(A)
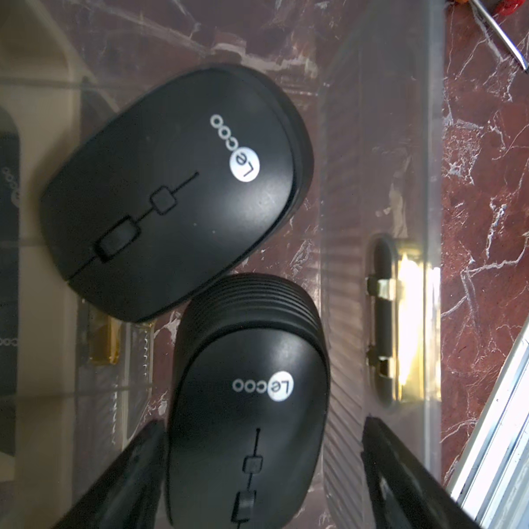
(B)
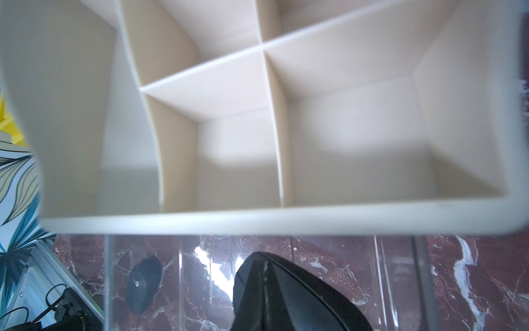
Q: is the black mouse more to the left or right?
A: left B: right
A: A
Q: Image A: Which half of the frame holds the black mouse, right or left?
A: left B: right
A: A
